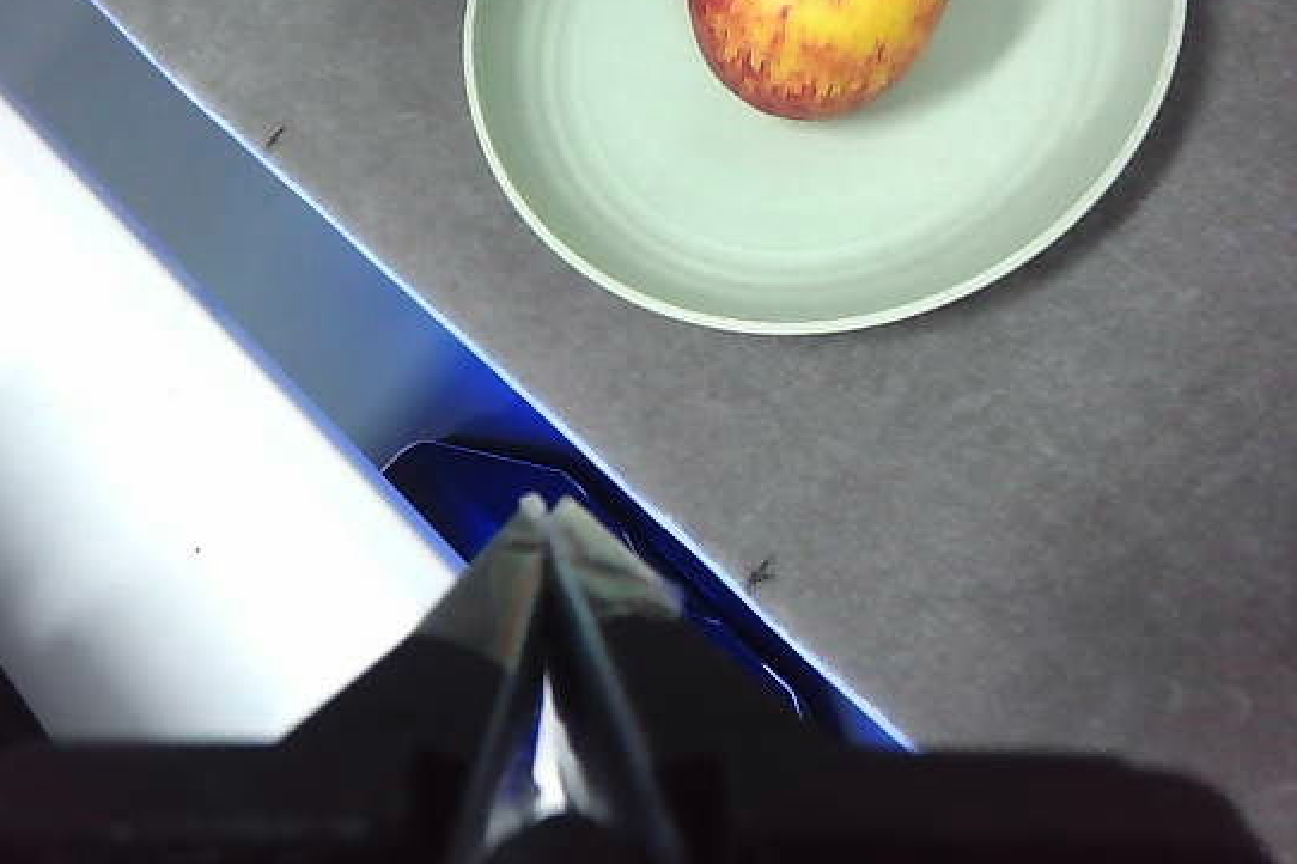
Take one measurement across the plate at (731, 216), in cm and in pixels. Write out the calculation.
Real span ≈ 19.8 cm
Edges: (465, 45), (1178, 45)
Span in pixels = 1178 - 465 = 713 px
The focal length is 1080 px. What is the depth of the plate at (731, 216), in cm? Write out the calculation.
Distance from the camera = focal length × real span / span in pixels = 1080 × 19.8 / 713 = 30.0 cm
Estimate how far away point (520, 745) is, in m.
0.11
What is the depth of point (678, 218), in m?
0.33
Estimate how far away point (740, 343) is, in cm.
31.4
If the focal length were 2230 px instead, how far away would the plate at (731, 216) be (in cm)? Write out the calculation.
Distance from the camera = focal length × real span / span in pixels = 2230 × 19.8 / 713 = 61.9 cm
